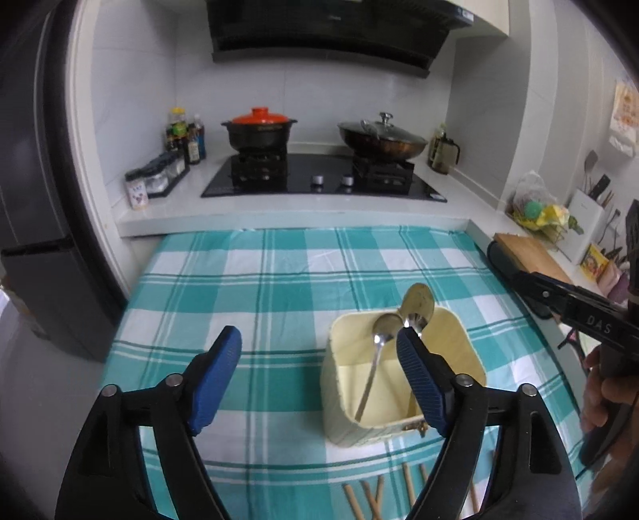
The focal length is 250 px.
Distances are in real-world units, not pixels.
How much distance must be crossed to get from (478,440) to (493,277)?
613mm

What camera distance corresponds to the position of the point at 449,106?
87.2 cm

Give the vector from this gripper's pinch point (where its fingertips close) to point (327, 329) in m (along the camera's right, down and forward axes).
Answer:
(0.016, 0.067, 0.252)

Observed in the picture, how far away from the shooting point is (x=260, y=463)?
0.216 meters

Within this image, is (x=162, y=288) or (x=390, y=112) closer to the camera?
(x=162, y=288)

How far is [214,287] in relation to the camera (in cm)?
43.3

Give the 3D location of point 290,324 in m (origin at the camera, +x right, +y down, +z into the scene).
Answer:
(-0.042, 0.094, 0.386)

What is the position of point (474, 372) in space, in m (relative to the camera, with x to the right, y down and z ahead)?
(0.170, 0.116, 0.210)

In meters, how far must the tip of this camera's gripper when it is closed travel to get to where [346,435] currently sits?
0.153

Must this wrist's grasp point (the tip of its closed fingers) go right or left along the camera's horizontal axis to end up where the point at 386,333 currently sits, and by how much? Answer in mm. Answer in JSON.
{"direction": "right", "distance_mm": 80}

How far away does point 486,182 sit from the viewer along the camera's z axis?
2.476 ft

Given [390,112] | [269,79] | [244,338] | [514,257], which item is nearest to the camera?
[244,338]

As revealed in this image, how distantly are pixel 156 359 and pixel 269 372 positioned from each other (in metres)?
0.183

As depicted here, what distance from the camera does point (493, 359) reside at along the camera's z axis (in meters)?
0.334

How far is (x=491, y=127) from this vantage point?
2.159ft

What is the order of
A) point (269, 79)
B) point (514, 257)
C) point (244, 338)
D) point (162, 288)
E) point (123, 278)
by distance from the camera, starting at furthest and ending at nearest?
point (269, 79) → point (123, 278) → point (514, 257) → point (162, 288) → point (244, 338)

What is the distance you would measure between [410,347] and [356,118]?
107.0 cm

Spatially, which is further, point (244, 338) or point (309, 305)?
point (309, 305)

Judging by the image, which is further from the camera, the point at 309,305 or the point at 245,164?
the point at 245,164

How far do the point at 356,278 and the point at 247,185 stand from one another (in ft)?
1.343

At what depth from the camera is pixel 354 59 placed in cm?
69.6

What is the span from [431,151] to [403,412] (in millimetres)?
1123

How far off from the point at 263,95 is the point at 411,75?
2.147 feet

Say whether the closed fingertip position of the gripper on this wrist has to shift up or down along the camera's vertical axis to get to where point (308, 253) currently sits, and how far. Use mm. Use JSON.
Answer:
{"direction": "up", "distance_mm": 59}

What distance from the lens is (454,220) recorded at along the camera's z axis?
24.70 inches

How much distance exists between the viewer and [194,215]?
1.741ft

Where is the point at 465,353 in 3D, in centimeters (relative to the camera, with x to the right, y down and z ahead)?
(16.7, 10.0, 23.1)
